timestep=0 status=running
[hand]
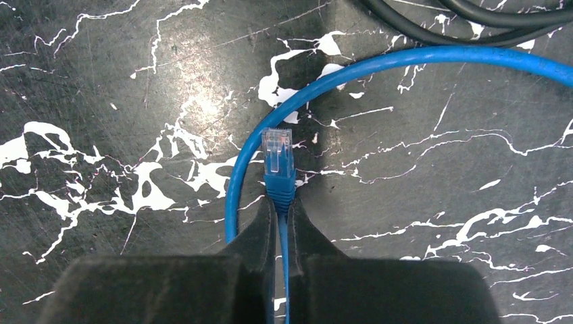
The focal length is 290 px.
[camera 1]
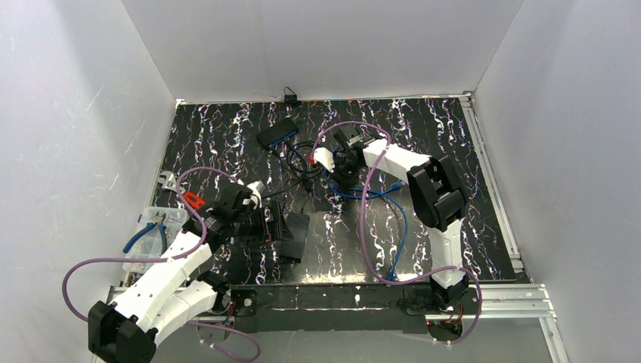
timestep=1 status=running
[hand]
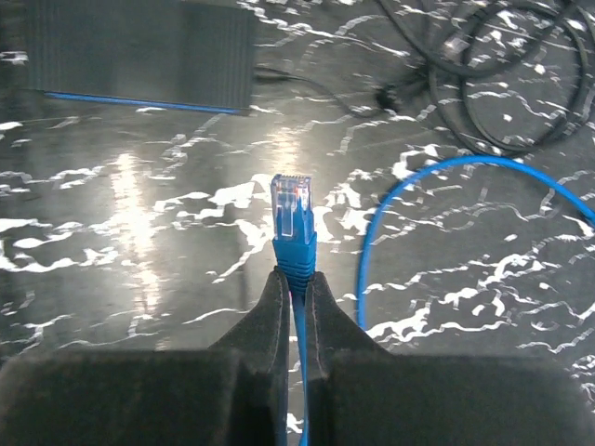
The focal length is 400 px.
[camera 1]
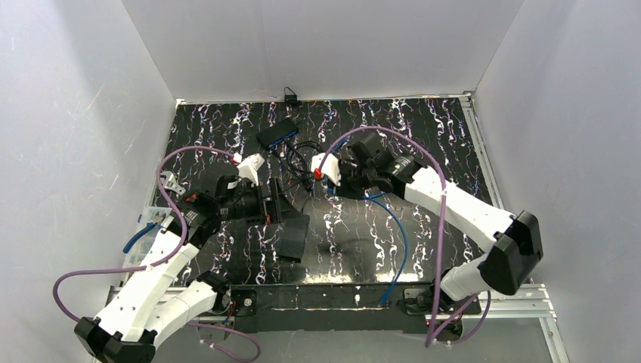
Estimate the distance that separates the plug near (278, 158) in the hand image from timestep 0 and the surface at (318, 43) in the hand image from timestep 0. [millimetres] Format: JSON {"value_mm": 51}
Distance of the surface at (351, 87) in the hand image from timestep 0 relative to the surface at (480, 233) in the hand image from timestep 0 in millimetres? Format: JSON {"value_mm": 113}
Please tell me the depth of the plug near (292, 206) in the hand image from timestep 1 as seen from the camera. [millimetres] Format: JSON {"value_mm": 126}
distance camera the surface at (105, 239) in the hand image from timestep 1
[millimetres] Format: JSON {"value_mm": 292}
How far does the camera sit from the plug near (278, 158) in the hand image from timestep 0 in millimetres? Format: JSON {"value_mm": 129}
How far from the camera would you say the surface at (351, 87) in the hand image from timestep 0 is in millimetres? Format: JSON {"value_mm": 127}
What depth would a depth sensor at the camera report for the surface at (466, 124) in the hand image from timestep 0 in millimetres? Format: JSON {"value_mm": 135}
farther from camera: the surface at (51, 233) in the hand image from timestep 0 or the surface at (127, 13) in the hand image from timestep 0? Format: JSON {"value": "surface at (51, 233) in the hand image from timestep 0"}
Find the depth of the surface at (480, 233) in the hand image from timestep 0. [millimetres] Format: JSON {"value_mm": 161}
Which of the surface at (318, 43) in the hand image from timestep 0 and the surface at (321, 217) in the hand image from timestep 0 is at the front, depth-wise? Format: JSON {"value": "surface at (318, 43) in the hand image from timestep 0"}
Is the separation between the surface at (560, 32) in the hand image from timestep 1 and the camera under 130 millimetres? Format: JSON {"value": false}
